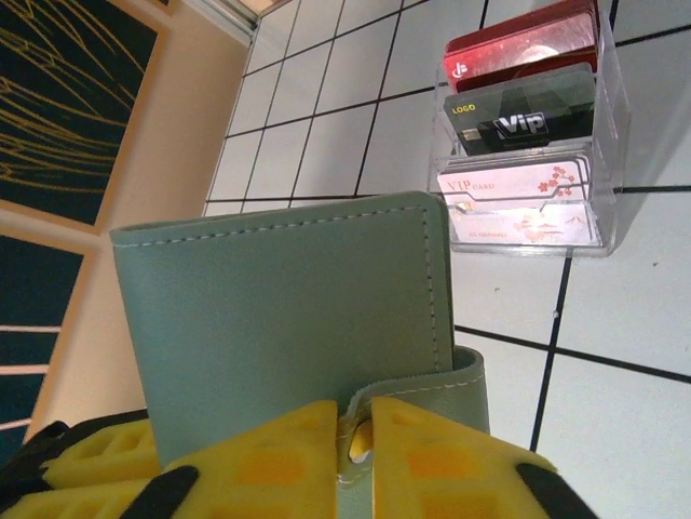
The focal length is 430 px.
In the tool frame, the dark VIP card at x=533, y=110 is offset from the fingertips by 10.6 centimeters right, 4.2 centimeters up and 19.1 centimeters forward.
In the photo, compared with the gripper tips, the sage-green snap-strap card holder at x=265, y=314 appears higher.
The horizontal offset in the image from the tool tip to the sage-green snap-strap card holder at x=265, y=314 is 1.9 centimeters left.
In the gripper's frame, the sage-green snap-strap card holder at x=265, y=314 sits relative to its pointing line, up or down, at 2.3 centimeters up.
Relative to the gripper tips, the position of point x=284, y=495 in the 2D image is lower.
